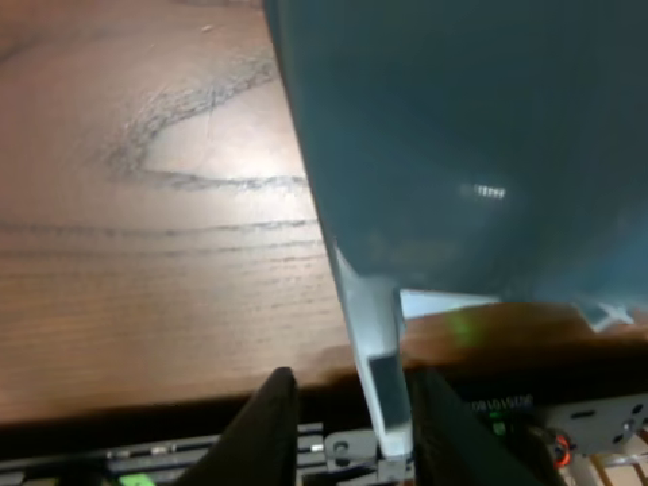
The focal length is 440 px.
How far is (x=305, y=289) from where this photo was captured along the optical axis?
0.22m

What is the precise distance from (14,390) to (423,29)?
0.27 meters

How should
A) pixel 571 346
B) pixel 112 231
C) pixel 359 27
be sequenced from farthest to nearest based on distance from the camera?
1. pixel 571 346
2. pixel 112 231
3. pixel 359 27

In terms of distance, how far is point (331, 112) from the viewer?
162 millimetres

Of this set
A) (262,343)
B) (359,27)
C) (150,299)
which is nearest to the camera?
(359,27)

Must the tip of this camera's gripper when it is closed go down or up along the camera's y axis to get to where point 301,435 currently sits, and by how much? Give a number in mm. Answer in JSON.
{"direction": "down", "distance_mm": 76}

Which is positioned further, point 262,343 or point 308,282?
point 262,343

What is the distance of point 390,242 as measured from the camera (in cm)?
20.1

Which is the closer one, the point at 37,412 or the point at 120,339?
the point at 120,339

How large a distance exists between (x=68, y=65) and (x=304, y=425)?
20.7 cm

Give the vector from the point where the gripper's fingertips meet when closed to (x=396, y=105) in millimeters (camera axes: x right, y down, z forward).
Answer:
(20, -86, 67)

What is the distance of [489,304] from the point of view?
0.23 meters

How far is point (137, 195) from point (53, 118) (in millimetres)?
38

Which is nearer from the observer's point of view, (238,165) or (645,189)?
(238,165)

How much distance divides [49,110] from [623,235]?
253 millimetres

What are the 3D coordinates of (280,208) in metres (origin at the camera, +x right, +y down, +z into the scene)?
(-0.018, -0.014, 0.186)

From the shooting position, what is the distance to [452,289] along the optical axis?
223mm

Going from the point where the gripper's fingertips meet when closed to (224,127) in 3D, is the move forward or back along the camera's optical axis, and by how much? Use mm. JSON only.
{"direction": "forward", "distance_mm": 68}

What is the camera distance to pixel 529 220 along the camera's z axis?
200 mm

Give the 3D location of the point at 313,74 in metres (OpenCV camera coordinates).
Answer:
(-0.003, -0.059, 0.153)

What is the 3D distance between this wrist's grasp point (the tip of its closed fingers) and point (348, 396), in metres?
0.19

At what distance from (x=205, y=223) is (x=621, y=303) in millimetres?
230

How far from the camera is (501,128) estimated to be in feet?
0.56

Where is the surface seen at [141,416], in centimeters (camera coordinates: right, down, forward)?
(-10.9, 10.4, 27.0)

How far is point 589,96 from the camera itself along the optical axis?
0.534 ft

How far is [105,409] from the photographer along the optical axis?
0.26m
